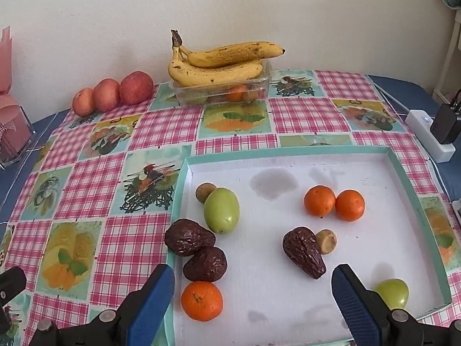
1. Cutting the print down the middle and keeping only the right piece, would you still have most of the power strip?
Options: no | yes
yes
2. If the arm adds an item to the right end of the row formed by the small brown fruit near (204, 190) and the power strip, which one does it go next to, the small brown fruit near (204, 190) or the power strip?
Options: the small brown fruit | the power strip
the power strip
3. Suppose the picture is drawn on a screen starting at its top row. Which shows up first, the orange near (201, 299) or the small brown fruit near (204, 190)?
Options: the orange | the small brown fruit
the small brown fruit
